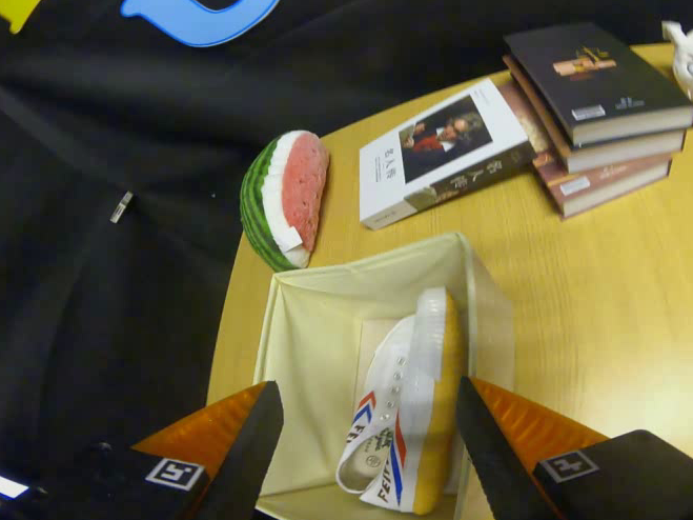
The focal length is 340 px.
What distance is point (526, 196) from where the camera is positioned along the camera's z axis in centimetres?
39.6

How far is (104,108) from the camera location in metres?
0.659

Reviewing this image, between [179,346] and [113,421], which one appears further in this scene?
[179,346]

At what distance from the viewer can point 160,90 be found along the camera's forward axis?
2.147 feet

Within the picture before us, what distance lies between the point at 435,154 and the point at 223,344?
1.847ft

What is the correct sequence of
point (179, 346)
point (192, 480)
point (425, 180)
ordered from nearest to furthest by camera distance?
point (192, 480) < point (425, 180) < point (179, 346)

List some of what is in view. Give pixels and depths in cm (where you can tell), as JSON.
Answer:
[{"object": "watermelon slice", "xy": [287, 197], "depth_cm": 53.8}, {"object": "storage box", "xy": [318, 324], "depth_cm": 39.7}, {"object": "counter", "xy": [686, 304]}, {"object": "books", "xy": [528, 131]}]

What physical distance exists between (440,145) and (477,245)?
6.72 inches

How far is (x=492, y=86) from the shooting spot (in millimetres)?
420

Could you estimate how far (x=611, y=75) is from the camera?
10.00 inches

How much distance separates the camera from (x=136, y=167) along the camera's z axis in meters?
0.841

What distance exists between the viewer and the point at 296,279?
1.111 feet

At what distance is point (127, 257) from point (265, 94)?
63.8 cm

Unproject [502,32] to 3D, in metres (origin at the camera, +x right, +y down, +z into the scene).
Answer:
(0.309, -0.538, 0.503)

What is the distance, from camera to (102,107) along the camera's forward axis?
2.151ft

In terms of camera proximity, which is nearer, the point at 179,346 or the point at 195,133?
the point at 195,133

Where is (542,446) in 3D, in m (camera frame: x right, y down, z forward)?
(0.061, 0.069, 0.081)

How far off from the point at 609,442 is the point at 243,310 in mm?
653
